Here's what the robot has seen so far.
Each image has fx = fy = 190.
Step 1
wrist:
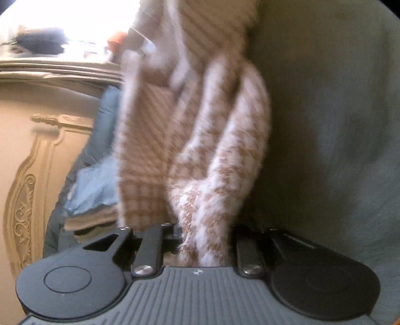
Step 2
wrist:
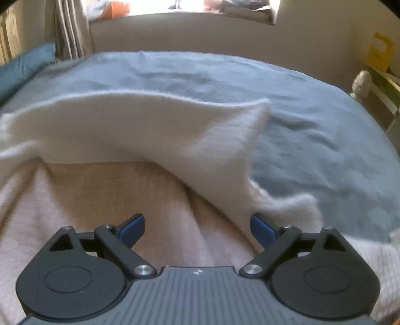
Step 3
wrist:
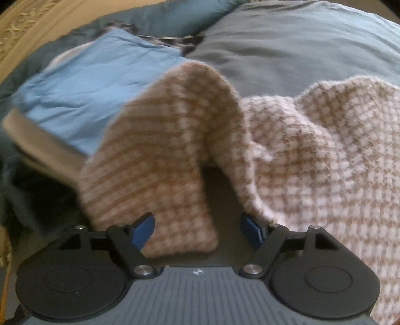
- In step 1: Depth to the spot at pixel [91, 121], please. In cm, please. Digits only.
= 144.3
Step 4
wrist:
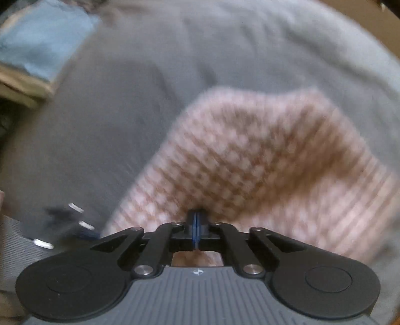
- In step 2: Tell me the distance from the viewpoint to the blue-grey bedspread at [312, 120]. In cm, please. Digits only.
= 38.5
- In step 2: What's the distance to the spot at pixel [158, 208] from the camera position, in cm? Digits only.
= 19.6
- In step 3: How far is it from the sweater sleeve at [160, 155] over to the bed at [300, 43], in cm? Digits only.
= 35.4
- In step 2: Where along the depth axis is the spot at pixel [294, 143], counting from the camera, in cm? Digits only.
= 32.5
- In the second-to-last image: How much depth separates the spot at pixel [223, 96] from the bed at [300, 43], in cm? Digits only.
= 12.1
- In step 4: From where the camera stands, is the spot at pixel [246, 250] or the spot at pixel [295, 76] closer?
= spot at pixel [246, 250]
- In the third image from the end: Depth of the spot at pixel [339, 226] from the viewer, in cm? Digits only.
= 22.7
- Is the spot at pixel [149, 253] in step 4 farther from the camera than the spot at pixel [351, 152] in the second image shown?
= No.
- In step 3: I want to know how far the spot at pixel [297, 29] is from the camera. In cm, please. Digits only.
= 29.5
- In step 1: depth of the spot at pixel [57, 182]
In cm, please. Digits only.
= 111.3
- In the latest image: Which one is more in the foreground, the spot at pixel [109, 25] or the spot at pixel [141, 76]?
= spot at pixel [141, 76]
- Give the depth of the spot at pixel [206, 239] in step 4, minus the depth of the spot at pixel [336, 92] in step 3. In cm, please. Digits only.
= -4.8
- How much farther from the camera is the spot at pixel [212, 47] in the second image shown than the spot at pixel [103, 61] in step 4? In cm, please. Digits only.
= 73.6
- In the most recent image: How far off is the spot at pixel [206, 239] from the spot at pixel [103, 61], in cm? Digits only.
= 42.6
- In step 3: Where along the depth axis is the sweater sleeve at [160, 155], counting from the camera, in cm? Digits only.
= 15.7
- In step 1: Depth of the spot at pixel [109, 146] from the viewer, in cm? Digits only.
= 95.3
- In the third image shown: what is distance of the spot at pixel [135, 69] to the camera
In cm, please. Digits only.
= 26.0
